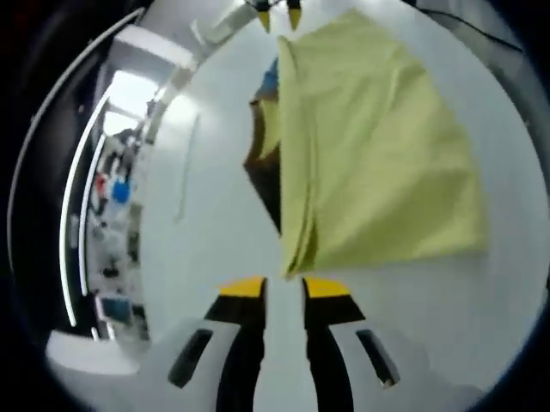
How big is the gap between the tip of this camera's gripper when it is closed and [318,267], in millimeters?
40

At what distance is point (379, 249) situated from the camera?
0.120 metres

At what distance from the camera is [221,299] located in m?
0.082

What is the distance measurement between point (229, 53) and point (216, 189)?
494mm

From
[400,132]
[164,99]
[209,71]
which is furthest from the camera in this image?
[164,99]

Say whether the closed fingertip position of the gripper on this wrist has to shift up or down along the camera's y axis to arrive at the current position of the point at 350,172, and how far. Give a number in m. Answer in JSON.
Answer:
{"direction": "up", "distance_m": 0.074}

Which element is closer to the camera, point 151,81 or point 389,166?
point 389,166

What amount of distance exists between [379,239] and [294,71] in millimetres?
240

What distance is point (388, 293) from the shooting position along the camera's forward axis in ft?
0.367

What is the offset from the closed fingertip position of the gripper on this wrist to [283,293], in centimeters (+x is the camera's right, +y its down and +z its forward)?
(0.4, 4.5, 4.6)

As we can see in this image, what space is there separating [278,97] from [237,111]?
10.0 cm

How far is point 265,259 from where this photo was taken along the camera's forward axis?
19.2cm

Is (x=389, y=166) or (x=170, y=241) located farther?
(x=170, y=241)

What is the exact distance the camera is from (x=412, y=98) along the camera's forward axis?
114 mm

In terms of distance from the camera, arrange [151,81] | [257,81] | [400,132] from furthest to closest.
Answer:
[151,81] > [257,81] > [400,132]

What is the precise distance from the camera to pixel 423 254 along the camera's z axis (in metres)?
0.099

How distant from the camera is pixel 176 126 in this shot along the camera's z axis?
55.3 cm

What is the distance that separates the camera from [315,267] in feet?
0.479

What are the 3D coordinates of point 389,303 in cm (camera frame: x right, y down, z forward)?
(8.5, 8.1, 10.9)

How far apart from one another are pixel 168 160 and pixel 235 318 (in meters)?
0.589

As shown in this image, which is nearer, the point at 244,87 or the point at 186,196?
the point at 244,87

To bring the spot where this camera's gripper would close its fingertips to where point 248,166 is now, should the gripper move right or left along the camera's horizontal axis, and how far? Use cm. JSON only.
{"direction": "left", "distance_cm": 3.7}

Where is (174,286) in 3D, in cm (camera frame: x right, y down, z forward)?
(-25.3, 20.0, 34.0)

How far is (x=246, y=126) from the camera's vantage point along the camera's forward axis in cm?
26.3

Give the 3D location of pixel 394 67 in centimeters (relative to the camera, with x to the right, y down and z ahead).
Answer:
(11.9, -14.1, 12.5)

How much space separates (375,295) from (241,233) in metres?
0.169

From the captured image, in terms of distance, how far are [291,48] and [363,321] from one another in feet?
1.161
